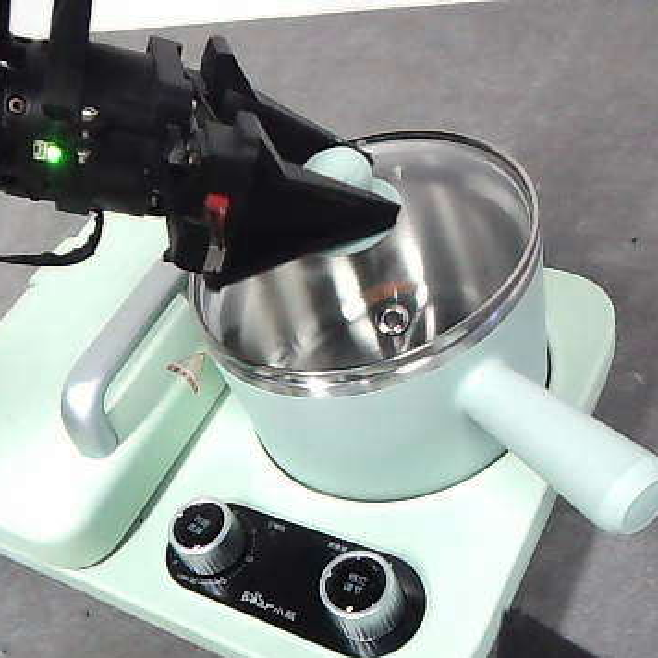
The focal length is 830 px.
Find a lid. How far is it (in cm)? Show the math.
Position in the image: (352, 318)
Edges: (248, 380), (512, 163)
Size in pixels = √((512 - 248)² + (380 - 163)²) = 342 px
Actual size ≈ 15.0 cm
Distance from the camera = focal length · actual size / size in pixels = 830 · 15.0 / 342 = 36.4 cm
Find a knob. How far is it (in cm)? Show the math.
Position in the image: (207, 536)
Edges: (181, 510), (234, 563)
Size in pixels = √((234 - 181)² + (563 - 510)²) = 75 px
Actual size ≈ 3.8 cm
Distance from the camera = focal length · actual size / size in pixels = 830 · 3.8 / 75 = 42.1 cm
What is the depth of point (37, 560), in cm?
44.0
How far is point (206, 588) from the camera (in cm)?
39.6
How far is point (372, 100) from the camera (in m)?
0.70
